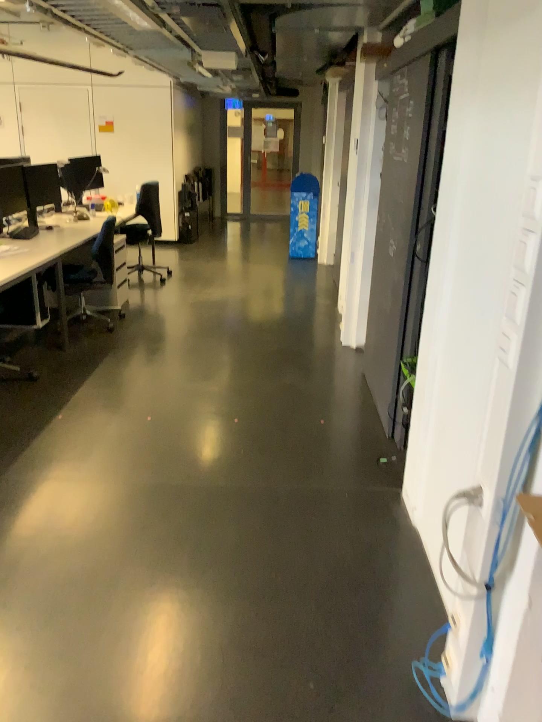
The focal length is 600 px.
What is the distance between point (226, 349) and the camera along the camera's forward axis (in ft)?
15.0

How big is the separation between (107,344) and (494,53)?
3545 millimetres

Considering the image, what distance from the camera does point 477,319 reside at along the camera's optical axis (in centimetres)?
190

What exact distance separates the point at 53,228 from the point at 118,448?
2549mm

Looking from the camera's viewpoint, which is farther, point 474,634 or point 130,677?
point 130,677

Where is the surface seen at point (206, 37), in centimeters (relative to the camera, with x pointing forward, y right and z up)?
(436, -46, 230)

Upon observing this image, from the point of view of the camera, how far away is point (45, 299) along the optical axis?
4496mm

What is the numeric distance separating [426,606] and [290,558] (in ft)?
1.73

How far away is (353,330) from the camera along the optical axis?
471 centimetres

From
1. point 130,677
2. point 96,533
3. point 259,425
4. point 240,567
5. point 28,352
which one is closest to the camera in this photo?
point 130,677

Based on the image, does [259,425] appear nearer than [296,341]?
Yes

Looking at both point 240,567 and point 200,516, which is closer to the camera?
point 240,567

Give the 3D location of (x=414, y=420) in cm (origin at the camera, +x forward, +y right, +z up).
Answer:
(259, 63, -29)

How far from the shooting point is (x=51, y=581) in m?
2.17

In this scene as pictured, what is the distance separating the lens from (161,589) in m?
2.15

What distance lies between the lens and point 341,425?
3455 mm

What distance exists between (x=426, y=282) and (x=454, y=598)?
4.48ft

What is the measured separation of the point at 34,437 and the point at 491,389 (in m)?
2.48

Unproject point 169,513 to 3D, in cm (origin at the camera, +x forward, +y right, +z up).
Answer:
(258, -43, -69)

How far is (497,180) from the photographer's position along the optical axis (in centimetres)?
171

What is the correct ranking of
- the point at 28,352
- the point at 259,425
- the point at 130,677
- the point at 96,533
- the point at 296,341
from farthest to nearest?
the point at 296,341
the point at 28,352
the point at 259,425
the point at 96,533
the point at 130,677

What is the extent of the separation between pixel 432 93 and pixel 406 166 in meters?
0.48

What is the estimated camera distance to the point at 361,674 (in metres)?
1.82
